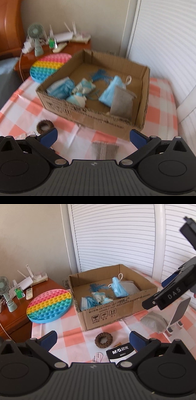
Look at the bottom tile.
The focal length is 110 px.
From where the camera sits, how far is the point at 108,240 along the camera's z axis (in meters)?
0.66

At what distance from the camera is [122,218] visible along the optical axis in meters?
0.50

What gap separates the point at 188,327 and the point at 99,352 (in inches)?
11.37

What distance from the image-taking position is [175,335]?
253 mm

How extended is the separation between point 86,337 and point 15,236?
0.87 meters

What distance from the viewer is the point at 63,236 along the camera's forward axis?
0.85 m

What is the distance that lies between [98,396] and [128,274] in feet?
1.58

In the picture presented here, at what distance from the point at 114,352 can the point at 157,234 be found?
1.661 ft

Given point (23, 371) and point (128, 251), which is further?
point (128, 251)

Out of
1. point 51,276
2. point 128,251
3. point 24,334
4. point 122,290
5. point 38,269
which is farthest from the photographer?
point 51,276

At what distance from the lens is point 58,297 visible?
44.1 cm

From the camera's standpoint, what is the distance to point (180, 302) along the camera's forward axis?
20.3 centimetres

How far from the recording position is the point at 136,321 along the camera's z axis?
324 mm

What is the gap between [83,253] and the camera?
35.74 inches

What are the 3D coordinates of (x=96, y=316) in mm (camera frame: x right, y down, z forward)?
(-5, 37, 286)

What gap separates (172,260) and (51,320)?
1.848 ft

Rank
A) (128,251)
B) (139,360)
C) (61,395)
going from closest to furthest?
(61,395) < (139,360) < (128,251)

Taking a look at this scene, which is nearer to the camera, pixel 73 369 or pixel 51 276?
pixel 73 369

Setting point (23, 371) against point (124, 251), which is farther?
point (124, 251)

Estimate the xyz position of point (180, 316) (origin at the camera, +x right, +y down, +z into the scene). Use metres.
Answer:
(0.227, 0.037, 0.247)

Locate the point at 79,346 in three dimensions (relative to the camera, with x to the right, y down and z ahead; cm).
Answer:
(-4.9, 11.7, 27.4)

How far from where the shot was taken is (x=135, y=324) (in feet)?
1.03

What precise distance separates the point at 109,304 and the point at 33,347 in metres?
0.23
